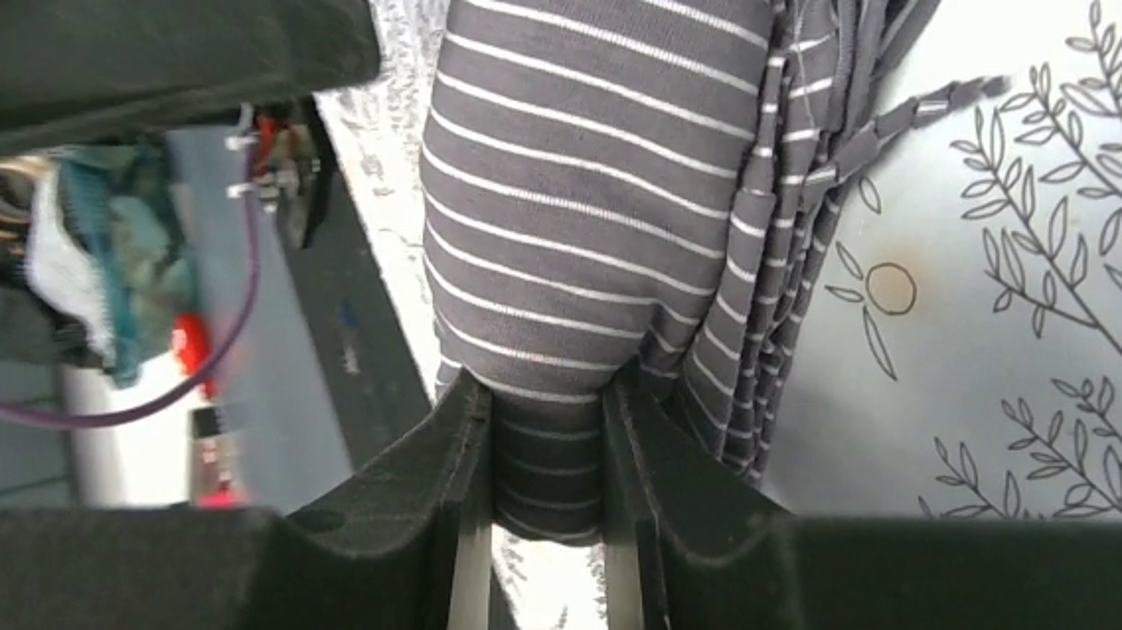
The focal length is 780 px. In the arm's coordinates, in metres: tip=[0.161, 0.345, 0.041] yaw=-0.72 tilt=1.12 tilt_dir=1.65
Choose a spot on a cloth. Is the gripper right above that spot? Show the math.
Cloth: pixel (668, 44)
Where the gripper would land: (666, 351)
Gap right in the picture ~ 0.036 m
Gap up in the picture ~ 0.059 m
Picture right, in the arm's axes = (cos(yaw), sin(yaw)) = (cos(-0.72), sin(-0.72)) = (0.752, -0.659)
Picture up, in the arm's axes = (-sin(yaw), cos(yaw)) = (0.659, 0.752)
Move = gap right * picture right + gap up * picture up = 0.036 * (0.752, -0.659) + 0.059 * (0.659, 0.752) = (0.066, 0.021) m
Goal = tip + move = (0.161, 0.345) + (0.066, 0.021) = (0.227, 0.366) m
Length of the move = sqrt(0.066**2 + 0.021**2) = 0.069 m
Lined up (within 0.02 m)? 0.069 >= 0.02, so no
